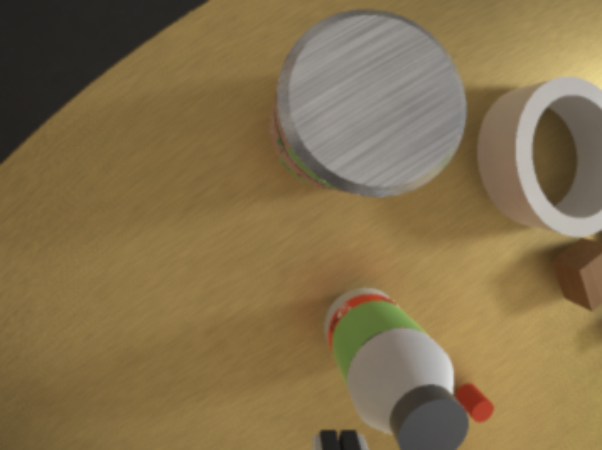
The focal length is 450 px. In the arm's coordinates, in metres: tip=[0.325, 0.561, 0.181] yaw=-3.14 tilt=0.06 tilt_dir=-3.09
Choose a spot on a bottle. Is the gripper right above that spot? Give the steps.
Bottle: pixel (397, 375)
Going straight down, the gripper lands at: (299, 312)
Gap right in the image ≈ 0.031 m
Gap up in the image ≈ 0.006 m, after correcting for the viewing angle (in raw pixels, the point is below the landing spot)
Image right, in the arm's axes = (cos(yaw), sin(yaw)) = (cos(-3.14), sin(-3.14)) = (-1.000, -0.002)
Image up, in the arm's axes = (-sin(yaw), cos(yaw)) = (0.002, -1.000)
Move = gap right * image right + gap up * image up = 0.031 * (-1.000, -0.002) + 0.006 * (0.002, -1.000) = (-0.031, -0.006) m
Goal = tip + move = (0.325, 0.561) + (-0.031, -0.006) = (0.294, 0.555) m
Length of the move = sqrt((-0.031)^2 + (-0.006)^2) = 0.032 m
Lined up (within 0.02 m)? 0.032 >= 0.02, so no
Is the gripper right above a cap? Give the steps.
Cap: pixel (474, 403)
Going straight down, the gripper lands at: (299, 312)
Gap right in the image ≈ 0.121 m
Gap up in the image ≈ -0.057 m
Image right, in the arm's axes = (cos(yaw), sin(yaw)) = (cos(-3.14), sin(-3.14)) = (-1.000, -0.002)
Image up, in the arm's axes = (-sin(yaw), cos(yaw)) = (0.002, -1.000)
Move = gap right * image right + gap up * image up = 0.121 * (-1.000, -0.002) + (-0.057) * (0.002, -1.000) = (-0.121, 0.057) m
Goal = tip + move = (0.325, 0.561) + (-0.121, 0.057) = (0.204, 0.618) m
Length of the move = sqrt((-0.121)^2 + 0.057^2) = 0.134 m
Lined up (within 0.02 m)? 0.134 >= 0.02, so no
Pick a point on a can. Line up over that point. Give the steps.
Can: pixel (368, 105)
Going straight down, the gripper lands at: (299, 312)
Gap right in the image ≈ 0.011 m
Gap up in the image ≈ 0.112 m
Image right, in the arm's axes = (cos(yaw), sin(yaw)) = (cos(-3.14), sin(-3.14)) = (-1.000, -0.002)
Image up, in the arm's axes = (-sin(yaw), cos(yaw)) = (0.002, -1.000)
Move = gap right * image right + gap up * image up = 0.011 * (-1.000, -0.002) + 0.112 * (0.002, -1.000) = (-0.011, -0.112) m
Goal = tip + move = (0.325, 0.561) + (-0.011, -0.112) = (0.314, 0.449) m
Length of the move = sqrt((-0.011)^2 + (-0.112)^2) = 0.113 m
Lined up already (within 0.02 m)? 0.113 >= 0.02, so no
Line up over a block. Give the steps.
Block: pixel (587, 273)
Going straight down, the gripper lands at: (299, 312)
Gap right in the image ≈ 0.191 m
Gap up in the image ≈ 0.038 m
Image right, in the arm's axes = (cos(yaw), sin(yaw)) = (cos(-3.14), sin(-3.14)) = (-1.000, -0.002)
Image up, in the arm's axes = (-sin(yaw), cos(yaw)) = (0.002, -1.000)
Move = gap right * image right + gap up * image up = 0.191 * (-1.000, -0.002) + 0.038 * (0.002, -1.000) = (-0.191, -0.038) m
Goal = tip + move = (0.325, 0.561) + (-0.191, -0.038) = (0.134, 0.523) m
Length of the move = sqrt((-0.191)^2 + (-0.038)^2) = 0.195 m
Lined up already (within 0.02 m)? 0.195 >= 0.02, so no
